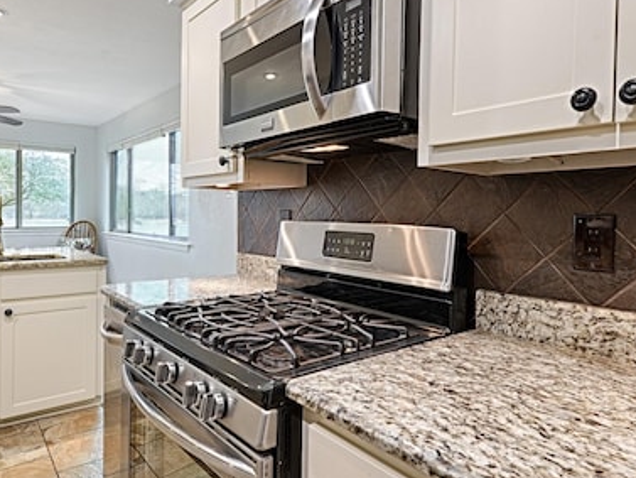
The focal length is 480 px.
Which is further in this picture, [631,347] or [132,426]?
[132,426]

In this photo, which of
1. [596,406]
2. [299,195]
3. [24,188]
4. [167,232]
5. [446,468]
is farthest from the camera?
[24,188]

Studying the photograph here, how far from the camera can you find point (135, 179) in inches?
211

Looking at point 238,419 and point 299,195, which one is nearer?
point 238,419

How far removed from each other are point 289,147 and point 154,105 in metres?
3.86

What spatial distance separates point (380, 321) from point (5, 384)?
7.74 feet

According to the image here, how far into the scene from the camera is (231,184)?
1.98 metres

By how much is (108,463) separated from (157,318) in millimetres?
787

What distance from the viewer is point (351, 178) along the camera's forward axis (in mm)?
1751

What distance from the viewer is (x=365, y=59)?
1095mm

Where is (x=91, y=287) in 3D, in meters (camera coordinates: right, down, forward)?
(-1.37, 0.29, 2.86)

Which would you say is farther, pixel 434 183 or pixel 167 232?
pixel 167 232

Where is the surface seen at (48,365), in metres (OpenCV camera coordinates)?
(-1.57, 0.73, 2.75)

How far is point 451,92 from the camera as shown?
1015 mm

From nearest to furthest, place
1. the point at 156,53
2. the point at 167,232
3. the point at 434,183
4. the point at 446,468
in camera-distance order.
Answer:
1. the point at 446,468
2. the point at 434,183
3. the point at 156,53
4. the point at 167,232

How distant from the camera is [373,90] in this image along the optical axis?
3.51ft

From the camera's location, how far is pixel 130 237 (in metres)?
5.16

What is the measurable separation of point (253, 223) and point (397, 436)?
68.0 inches

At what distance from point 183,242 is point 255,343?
3.00 m

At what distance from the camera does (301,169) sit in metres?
1.93

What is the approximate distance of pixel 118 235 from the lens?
218 inches

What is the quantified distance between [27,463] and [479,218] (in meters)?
2.40

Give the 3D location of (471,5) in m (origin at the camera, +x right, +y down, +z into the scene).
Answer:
(0.31, -0.48, 0.98)
